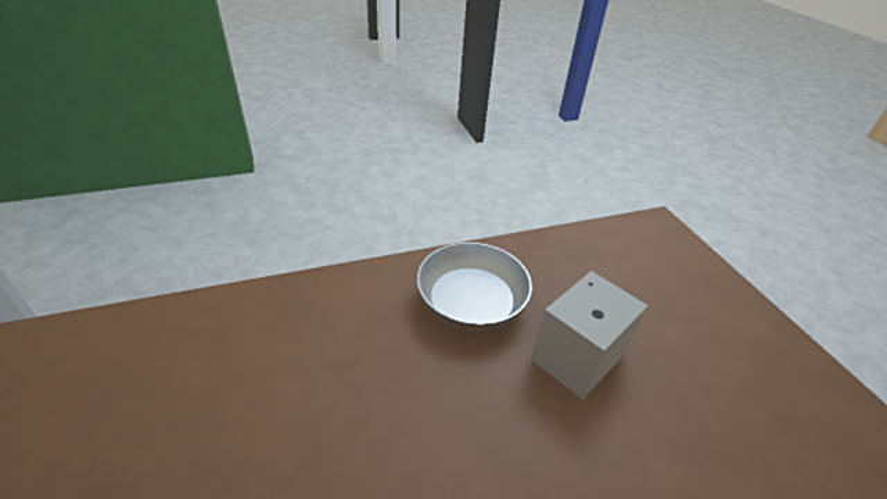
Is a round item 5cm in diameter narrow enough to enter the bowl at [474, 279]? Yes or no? yes
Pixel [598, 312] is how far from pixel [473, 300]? about 14cm
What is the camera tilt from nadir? about 49°
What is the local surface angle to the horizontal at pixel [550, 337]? about 90°
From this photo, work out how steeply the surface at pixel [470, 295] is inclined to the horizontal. about 0°
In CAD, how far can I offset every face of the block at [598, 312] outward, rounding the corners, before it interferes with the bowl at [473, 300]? about 3cm
